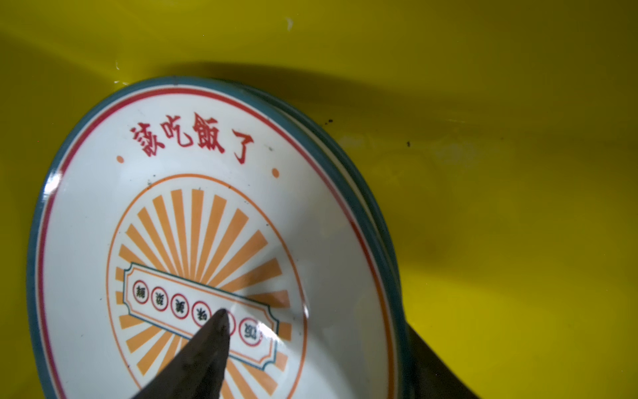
Between the orange sunburst at [173, 207] and the spot at pixel [418, 348], the one more in the foreground is the spot at pixel [418, 348].
Between the spot at pixel [418, 348] and the spot at pixel [54, 305], the distance is 7.3 inches.
The distance between the lens and the spot at pixel [255, 303] is 3.6 inches.
As the crow flies, the spot at pixel [566, 171] to the orange sunburst at [173, 207] is 7.3 inches.
From the spot at pixel [43, 202] to the spot at pixel [227, 255] it is 4.6 inches.
